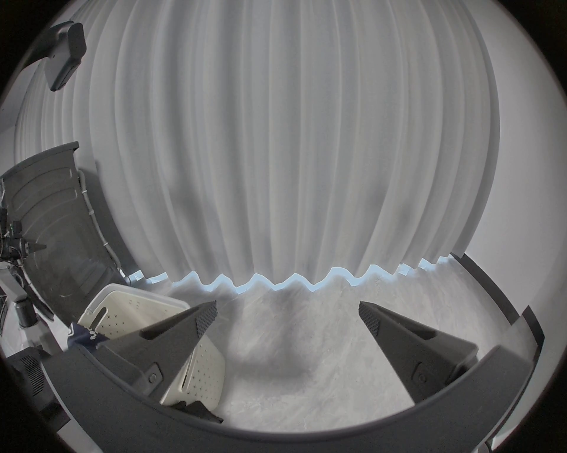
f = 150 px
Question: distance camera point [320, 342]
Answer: approx. 51.3 centimetres

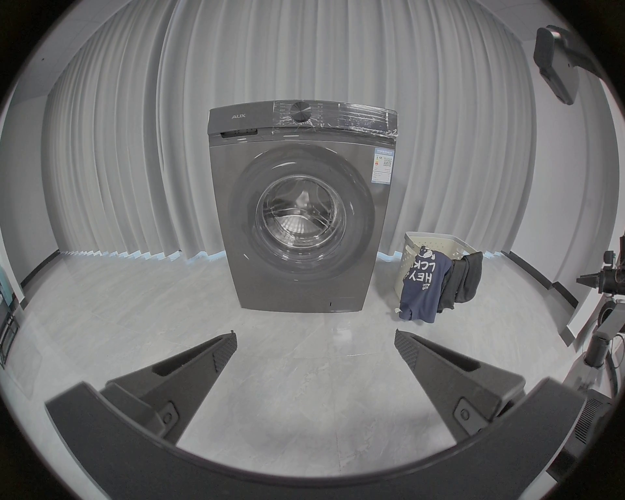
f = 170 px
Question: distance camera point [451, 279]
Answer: approx. 62.8 centimetres

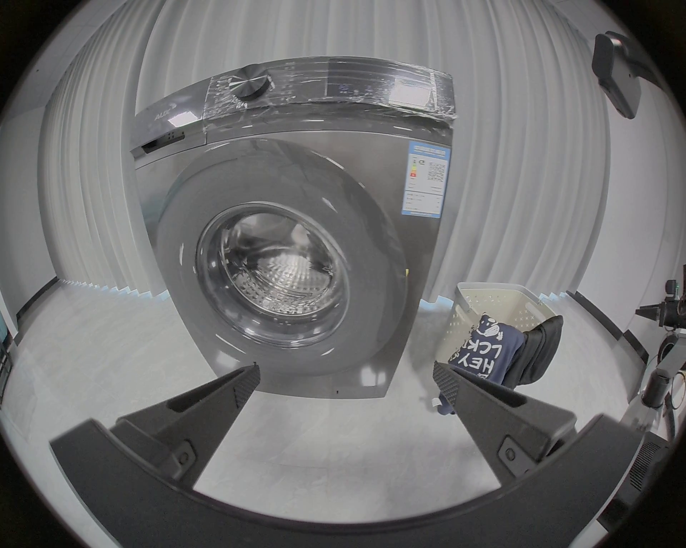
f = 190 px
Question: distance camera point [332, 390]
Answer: approx. 52.0 centimetres

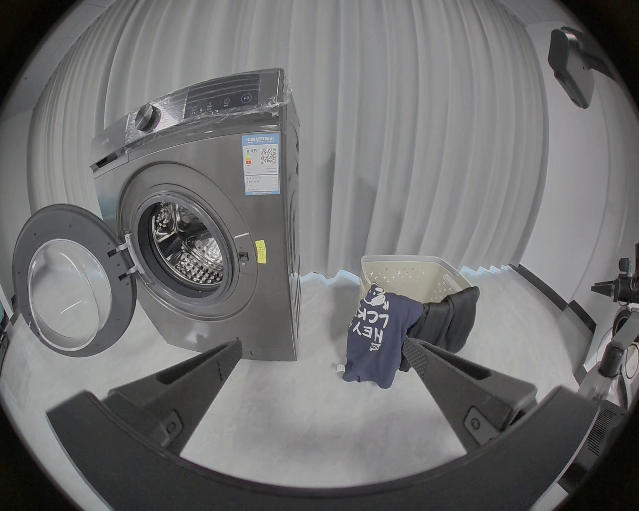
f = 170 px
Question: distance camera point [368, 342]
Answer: approx. 45.2 centimetres

